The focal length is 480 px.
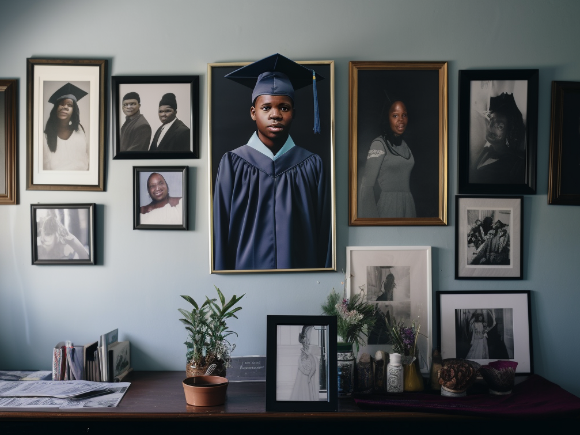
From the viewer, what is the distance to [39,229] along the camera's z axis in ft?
8.01

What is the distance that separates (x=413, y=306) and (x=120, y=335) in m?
1.51

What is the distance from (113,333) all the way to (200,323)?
0.47 metres

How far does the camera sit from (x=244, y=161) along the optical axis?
2.46 metres

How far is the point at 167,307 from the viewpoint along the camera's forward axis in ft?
8.09

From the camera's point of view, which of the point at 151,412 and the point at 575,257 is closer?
the point at 151,412

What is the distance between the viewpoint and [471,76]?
8.15 feet

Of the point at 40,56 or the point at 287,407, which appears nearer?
the point at 287,407

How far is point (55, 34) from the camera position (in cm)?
246

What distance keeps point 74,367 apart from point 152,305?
453mm

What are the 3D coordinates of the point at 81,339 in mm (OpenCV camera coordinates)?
(-1073, 628, 2457)

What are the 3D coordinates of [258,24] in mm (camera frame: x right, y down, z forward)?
(-162, -999, 2483)

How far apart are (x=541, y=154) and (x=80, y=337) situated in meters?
2.55

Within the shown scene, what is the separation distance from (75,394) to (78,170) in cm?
109

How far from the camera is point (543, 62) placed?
8.25 feet

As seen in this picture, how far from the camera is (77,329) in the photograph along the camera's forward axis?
2.46 meters

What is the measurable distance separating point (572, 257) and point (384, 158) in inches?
43.1

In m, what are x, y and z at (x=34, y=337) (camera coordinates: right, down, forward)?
(-1.31, 0.62, 2.45)

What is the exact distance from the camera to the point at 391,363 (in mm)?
2217

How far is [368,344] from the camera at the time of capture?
244cm
